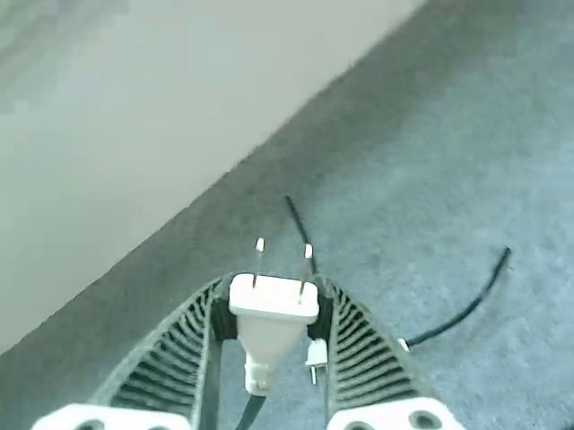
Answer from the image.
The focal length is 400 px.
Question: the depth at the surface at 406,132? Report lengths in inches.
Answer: Roughly 16.7 inches

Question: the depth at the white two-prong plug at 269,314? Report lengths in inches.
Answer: Roughly 4.4 inches

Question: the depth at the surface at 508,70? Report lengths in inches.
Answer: Roughly 16.3 inches

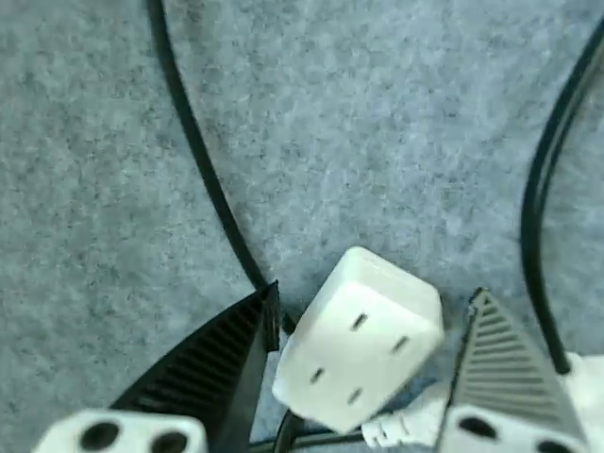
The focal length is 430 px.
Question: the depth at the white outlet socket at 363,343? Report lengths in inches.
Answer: Roughly 4.9 inches

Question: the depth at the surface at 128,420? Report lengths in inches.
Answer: Roughly 2.9 inches

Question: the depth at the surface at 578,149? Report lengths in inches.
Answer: Roughly 4.2 inches

